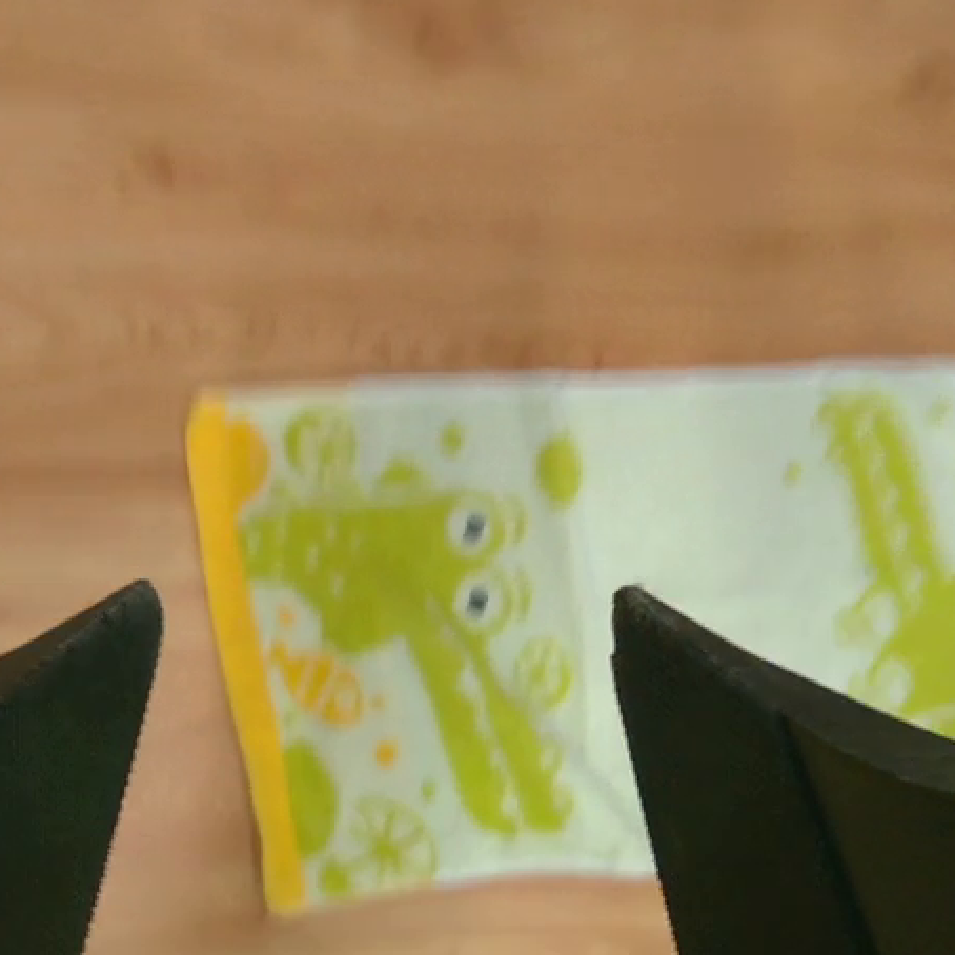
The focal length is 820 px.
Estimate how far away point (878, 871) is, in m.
0.068
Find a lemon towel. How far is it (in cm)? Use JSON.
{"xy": [421, 541], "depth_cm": 39.3}
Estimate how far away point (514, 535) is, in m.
0.403
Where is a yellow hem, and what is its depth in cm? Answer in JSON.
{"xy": [215, 474], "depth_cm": 37.8}
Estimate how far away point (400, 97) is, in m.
0.421
